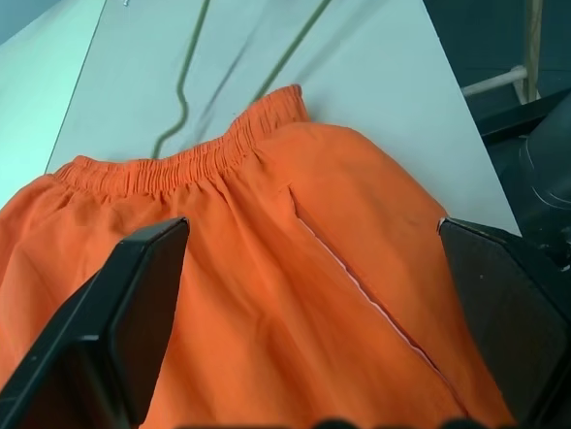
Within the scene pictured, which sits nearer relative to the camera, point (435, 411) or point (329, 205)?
point (435, 411)

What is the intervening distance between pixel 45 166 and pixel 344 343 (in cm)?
40.2

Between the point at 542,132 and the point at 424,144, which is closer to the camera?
the point at 424,144

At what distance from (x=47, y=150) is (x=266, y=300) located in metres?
0.383

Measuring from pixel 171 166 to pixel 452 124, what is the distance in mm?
162

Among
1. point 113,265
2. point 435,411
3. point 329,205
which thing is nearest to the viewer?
point 113,265

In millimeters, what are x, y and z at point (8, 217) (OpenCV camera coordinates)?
(-205, 3, 278)

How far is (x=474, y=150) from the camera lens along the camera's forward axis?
0.581ft

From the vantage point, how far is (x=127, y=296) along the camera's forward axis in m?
0.066

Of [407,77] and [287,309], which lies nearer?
[287,309]

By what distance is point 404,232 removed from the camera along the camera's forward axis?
14.3cm

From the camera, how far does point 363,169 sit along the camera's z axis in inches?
6.49

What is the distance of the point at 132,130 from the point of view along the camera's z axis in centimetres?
34.0

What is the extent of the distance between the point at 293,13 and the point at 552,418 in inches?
12.17

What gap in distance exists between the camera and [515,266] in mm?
74

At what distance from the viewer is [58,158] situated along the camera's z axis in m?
0.400

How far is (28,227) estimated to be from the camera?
269mm

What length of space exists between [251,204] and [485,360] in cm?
12.9

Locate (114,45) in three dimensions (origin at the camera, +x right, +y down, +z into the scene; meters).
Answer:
(-0.211, -0.209, 0.466)

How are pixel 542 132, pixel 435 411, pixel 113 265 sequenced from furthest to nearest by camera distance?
pixel 542 132 → pixel 435 411 → pixel 113 265

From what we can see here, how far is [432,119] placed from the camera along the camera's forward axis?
0.197m

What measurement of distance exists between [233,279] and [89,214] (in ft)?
0.421

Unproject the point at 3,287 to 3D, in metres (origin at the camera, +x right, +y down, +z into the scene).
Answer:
(-0.169, 0.044, 0.225)
